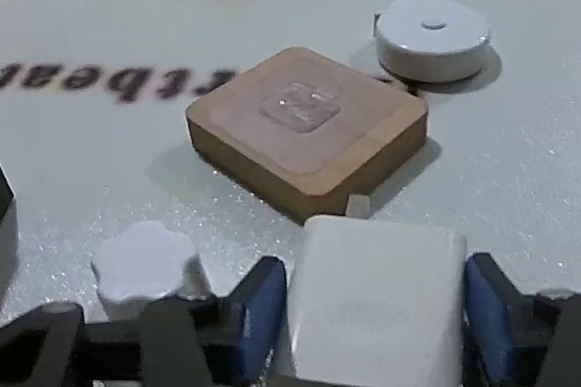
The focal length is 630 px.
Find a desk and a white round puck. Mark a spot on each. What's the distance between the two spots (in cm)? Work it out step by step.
Desk: at (578, 69), depth ≈ 27.2 cm
White round puck: at (432, 37), depth ≈ 26.5 cm
Offset in the image plane ≈ 6.8 cm
Depth offset = 27.2 - 26.5 = 0.7 cm
Total distance = sqrt(offset in the image plane^2 + depth offset^2) = sqrt(6.8^2 + 0.7^2) = 6.8 cm
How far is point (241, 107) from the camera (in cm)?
22.8
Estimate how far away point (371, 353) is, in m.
0.113
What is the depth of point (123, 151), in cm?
23.0
